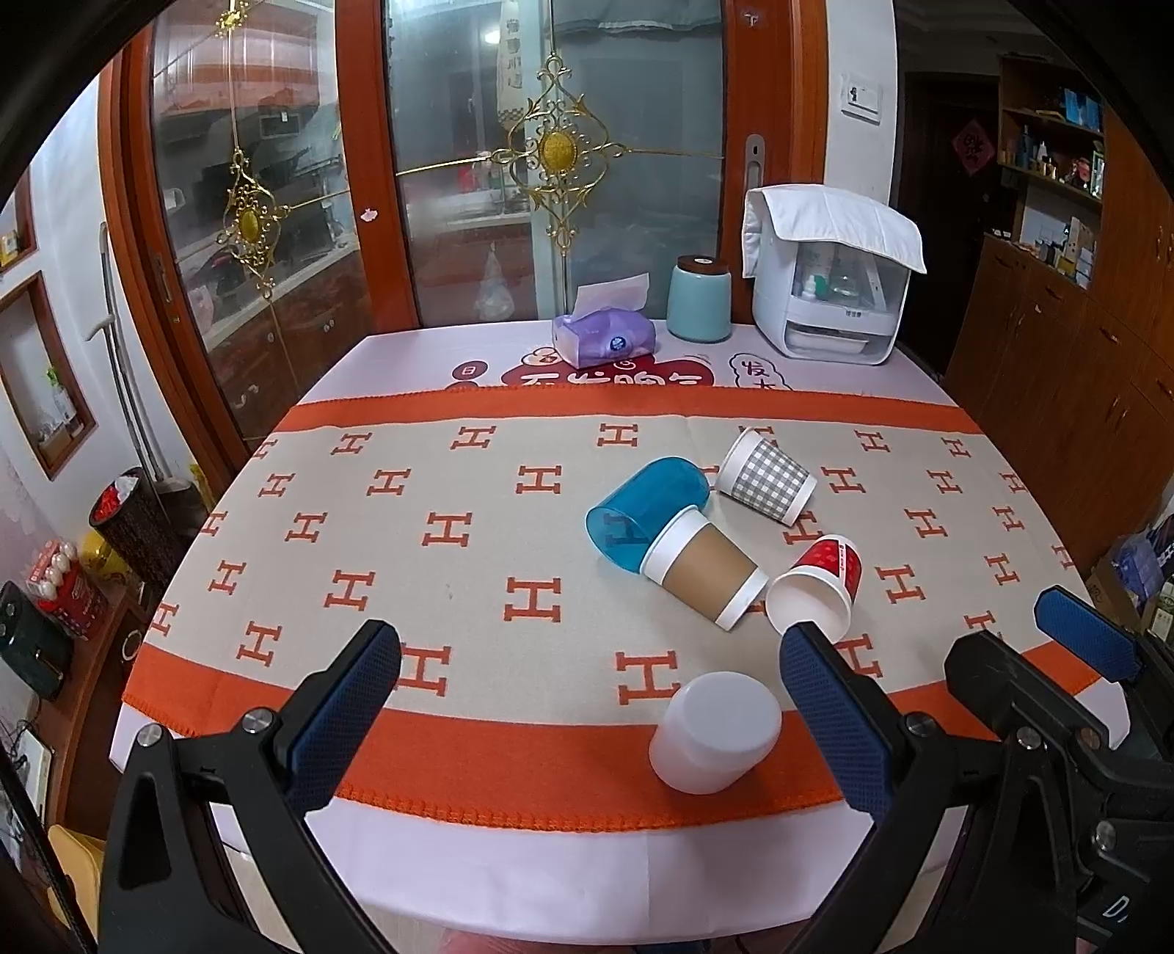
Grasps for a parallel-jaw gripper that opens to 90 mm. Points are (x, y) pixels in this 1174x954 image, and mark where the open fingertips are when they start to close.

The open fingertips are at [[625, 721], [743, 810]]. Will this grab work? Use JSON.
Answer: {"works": false, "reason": "slips"}

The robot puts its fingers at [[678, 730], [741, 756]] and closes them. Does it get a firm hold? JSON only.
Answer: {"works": false, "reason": "too_narrow"}

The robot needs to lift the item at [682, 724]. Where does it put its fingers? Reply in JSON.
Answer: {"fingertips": [[658, 693], [770, 773]]}

